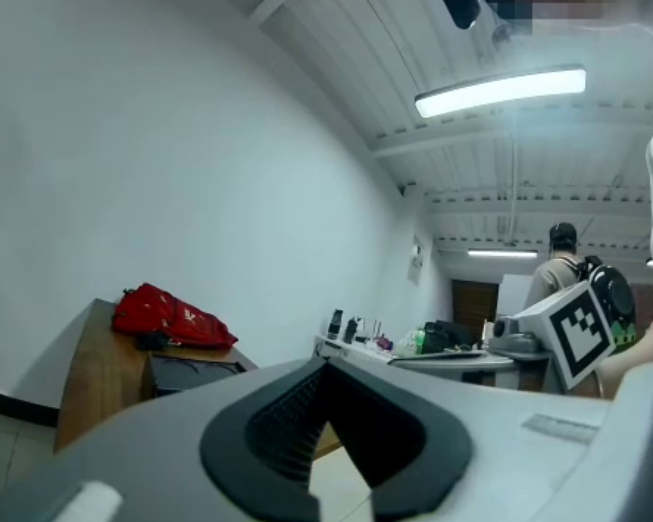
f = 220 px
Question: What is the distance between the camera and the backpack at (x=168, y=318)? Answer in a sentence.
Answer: The distance between the lens and the backpack at (x=168, y=318) is 0.7m.

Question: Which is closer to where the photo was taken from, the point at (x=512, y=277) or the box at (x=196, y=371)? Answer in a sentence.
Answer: Between the box at (x=196, y=371) and the point at (x=512, y=277), the nearer to the camera turns out to be the box at (x=196, y=371).

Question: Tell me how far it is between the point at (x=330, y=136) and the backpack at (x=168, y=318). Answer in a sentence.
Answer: A straight line from the point at (x=330, y=136) to the backpack at (x=168, y=318) would be 1.8m long.

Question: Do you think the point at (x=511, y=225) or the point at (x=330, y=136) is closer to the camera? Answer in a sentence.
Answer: Between the point at (x=511, y=225) and the point at (x=330, y=136), the one more in the foreground is the point at (x=330, y=136).

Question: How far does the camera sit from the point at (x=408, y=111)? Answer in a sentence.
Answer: Looking through the camera, the point at (x=408, y=111) is about 1.8m away.

